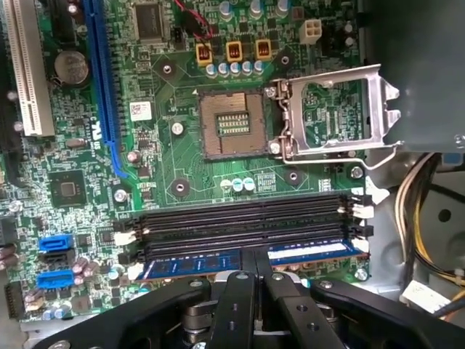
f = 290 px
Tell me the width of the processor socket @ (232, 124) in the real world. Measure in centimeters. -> 4.0 cm
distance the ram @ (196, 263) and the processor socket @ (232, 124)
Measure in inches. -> 3.5 in
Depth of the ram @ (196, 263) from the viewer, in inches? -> 6.9 in
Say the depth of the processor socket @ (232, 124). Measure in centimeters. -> 18.5 cm
